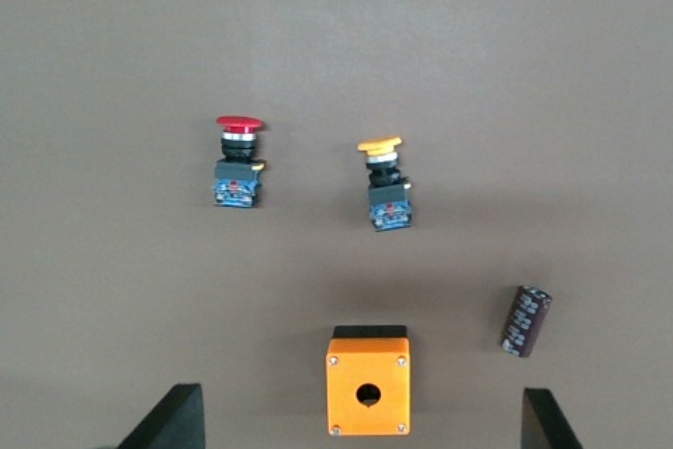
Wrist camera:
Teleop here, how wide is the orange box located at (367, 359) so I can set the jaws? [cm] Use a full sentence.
The real-world width of the orange box located at (367, 359) is close to 7.0 cm.
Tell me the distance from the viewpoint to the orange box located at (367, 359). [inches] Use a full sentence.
Relative to the camera, the orange box located at (367, 359) sits at a depth of 18.4 in.
